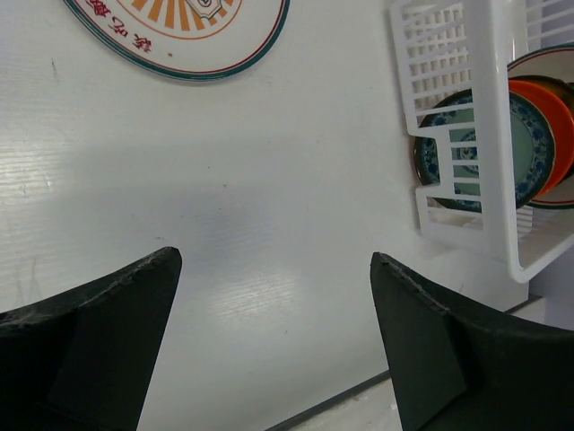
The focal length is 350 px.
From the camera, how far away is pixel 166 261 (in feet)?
0.447

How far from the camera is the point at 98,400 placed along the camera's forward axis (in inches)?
3.45

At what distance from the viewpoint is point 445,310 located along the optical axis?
8.3cm

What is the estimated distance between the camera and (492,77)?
0.313 meters

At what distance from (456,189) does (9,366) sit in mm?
431

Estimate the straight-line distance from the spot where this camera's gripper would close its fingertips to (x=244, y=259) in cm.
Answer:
21.1

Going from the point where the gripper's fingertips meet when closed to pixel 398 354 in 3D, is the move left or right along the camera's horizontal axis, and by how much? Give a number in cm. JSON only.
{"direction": "right", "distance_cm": 4.1}

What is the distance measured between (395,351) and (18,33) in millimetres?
318

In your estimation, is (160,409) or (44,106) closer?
(44,106)

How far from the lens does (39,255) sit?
26.6 centimetres

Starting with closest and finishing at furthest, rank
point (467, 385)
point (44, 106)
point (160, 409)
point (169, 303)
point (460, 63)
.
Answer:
1. point (467, 385)
2. point (169, 303)
3. point (44, 106)
4. point (160, 409)
5. point (460, 63)

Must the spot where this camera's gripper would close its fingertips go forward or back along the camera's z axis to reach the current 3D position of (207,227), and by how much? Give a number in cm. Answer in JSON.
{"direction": "forward", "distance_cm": 18.3}

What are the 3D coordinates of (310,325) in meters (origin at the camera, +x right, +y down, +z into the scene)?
(0.025, 0.128, 0.406)

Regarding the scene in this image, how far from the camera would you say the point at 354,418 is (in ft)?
1.497

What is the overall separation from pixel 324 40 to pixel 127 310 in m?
0.363

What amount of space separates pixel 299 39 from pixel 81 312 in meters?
0.356

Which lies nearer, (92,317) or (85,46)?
(92,317)

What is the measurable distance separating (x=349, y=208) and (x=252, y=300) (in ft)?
0.513

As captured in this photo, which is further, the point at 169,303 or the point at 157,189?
the point at 157,189

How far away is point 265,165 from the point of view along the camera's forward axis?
35.8cm

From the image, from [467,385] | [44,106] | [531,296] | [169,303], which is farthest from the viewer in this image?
[531,296]

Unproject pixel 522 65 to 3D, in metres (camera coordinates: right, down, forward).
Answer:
(0.287, -0.184, 0.428)

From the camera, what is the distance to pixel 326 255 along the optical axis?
407 millimetres

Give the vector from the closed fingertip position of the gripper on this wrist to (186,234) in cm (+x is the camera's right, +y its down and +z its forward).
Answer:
(-8.9, 0.1, 17.3)

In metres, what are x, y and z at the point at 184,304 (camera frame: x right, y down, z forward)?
(-0.099, 0.084, 0.327)

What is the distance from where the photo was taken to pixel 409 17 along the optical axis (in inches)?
16.45

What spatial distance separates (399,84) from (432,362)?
42.4 centimetres
